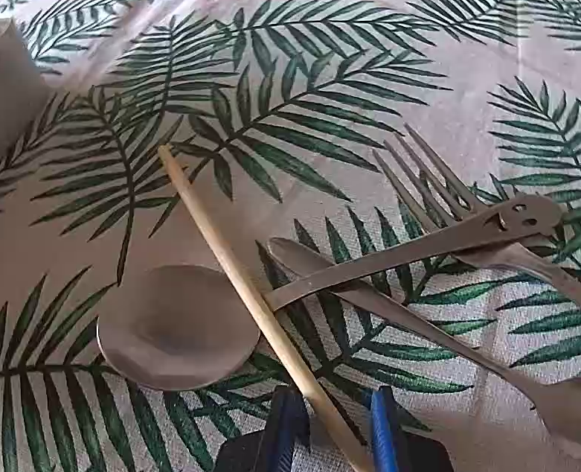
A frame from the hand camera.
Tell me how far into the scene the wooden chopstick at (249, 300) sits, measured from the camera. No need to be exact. 14 centimetres
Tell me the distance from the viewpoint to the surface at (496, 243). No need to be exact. 15 centimetres
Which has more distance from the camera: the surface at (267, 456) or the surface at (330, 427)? the surface at (330, 427)
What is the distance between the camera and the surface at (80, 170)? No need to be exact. 19 centimetres
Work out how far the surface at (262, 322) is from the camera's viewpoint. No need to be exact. 14 centimetres
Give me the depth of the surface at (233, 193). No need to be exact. 17 centimetres
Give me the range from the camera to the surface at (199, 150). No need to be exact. 19 centimetres
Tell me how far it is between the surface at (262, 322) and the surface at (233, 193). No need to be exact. 6 centimetres
